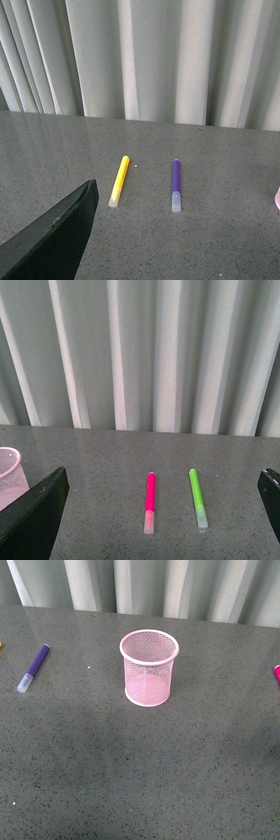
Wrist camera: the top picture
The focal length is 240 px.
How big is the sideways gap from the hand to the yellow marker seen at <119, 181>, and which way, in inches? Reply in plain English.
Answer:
The left/right gap between the gripper fingers and the yellow marker seen at <119, 181> measures 4.1 inches to the left.
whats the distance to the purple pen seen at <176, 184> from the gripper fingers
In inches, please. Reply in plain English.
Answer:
Measured at the fingertips, my distance to the purple pen seen at <176, 184> is 14.0 inches.
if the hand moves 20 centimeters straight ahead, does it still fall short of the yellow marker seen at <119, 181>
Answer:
Yes.
